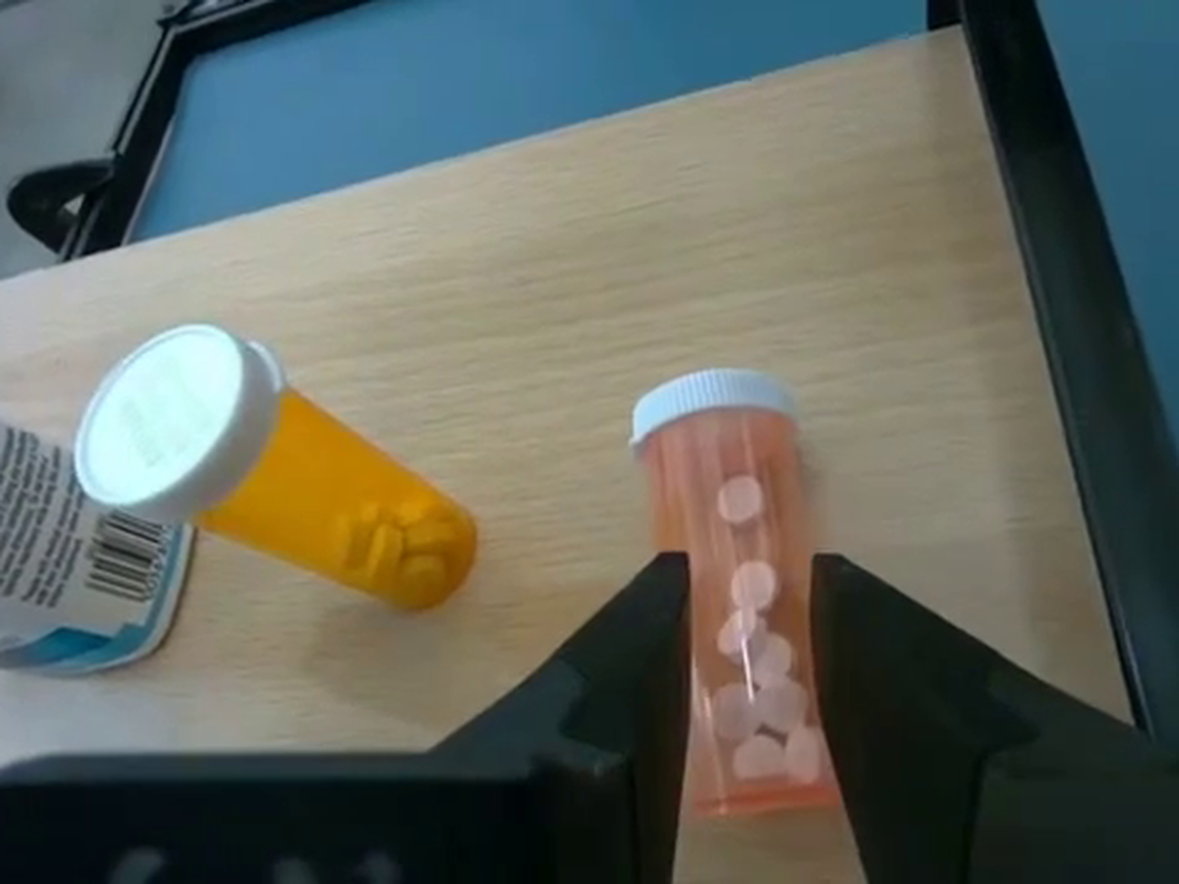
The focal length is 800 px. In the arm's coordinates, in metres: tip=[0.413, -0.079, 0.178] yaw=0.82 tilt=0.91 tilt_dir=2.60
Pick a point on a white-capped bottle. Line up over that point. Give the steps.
White-capped bottle: at (30, 575)
Going straight down, the gripper lands at: (763, 604)
Gap right in the image ≈ -0.116 m
Gap up in the image ≈ 0.009 m
Image right, in the arm's axes = (cos(yaw), sin(yaw)) = (cos(0.82), sin(0.82)) = (0.682, 0.731)
Image up, in the arm's axes = (-sin(yaw), cos(yaw)) = (-0.731, 0.682)
Move = gap right × image right + gap up × image up = -0.116 × (0.682, 0.731) + 0.009 × (-0.731, 0.682) = (-0.086, -0.079) m
Goal = tip + move = (0.413, -0.079) + (-0.086, -0.079) = (0.327, -0.158) m
Distance to move = √((-0.086)² + (-0.079)²) = 0.117 m
Lined up already (within 0.02 m)? 0.117 ≥ 0.02, so no
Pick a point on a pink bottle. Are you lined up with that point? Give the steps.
Pink bottle: at (713, 418)
Going straight down, the gripper lands at: (763, 604)
Gap right in the image ≈ -0.004 m
Gap up in the image ≈ 0.028 m
Image right, in the arm's axes = (cos(yaw), sin(yaw)) = (cos(0.82), sin(0.82)) = (0.682, 0.731)
Image up, in the arm's axes = (-sin(yaw), cos(yaw)) = (-0.731, 0.682)
Move = gap right × image right + gap up × image up = -0.004 × (0.682, 0.731) + 0.028 × (-0.731, 0.682) = (-0.023, 0.016) m
Goal = tip + move = (0.413, -0.079) + (-0.023, 0.016) = (0.390, -0.063) m
Distance to move = √((-0.023)² + 0.016²) = 0.028 m
Lined up (within 0.02 m)? 0.028 ≥ 0.02, so no
